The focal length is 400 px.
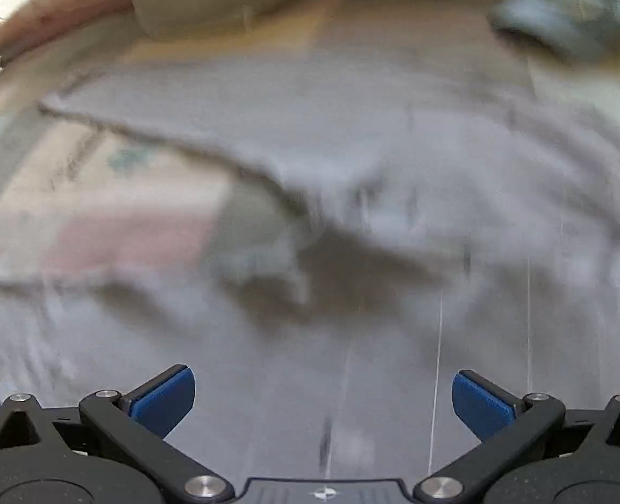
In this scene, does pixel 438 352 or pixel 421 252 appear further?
pixel 421 252

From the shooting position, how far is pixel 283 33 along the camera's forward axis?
1.504 ft

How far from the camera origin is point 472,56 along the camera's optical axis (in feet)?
1.155

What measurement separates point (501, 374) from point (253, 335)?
0.134 m

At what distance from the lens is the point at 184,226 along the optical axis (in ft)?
0.938

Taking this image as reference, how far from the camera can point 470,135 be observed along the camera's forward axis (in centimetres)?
27.6

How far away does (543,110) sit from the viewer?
28.0cm

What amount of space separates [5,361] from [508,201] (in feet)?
1.279

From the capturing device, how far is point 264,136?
32.4 cm

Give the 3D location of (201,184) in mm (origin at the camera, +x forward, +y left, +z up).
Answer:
(310, 87, 55)

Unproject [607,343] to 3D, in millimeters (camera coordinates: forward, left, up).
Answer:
(165, -157, -46)

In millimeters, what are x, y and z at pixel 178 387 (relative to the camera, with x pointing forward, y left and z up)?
(115, 41, -41)

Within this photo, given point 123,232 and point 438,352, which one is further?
point 123,232

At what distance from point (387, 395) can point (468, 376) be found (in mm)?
75

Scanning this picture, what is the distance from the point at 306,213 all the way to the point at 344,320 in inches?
3.19

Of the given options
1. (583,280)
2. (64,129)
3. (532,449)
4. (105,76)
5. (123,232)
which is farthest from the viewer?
(105,76)

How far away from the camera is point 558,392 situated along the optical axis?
6.39 inches

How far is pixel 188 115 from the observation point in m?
0.378

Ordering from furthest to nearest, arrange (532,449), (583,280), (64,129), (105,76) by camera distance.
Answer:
(105,76) → (64,129) → (583,280) → (532,449)

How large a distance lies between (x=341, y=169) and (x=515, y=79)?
0.679 feet

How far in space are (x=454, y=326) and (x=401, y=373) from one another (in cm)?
3.7

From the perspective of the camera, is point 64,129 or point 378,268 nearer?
point 378,268

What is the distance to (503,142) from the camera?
0.265 meters
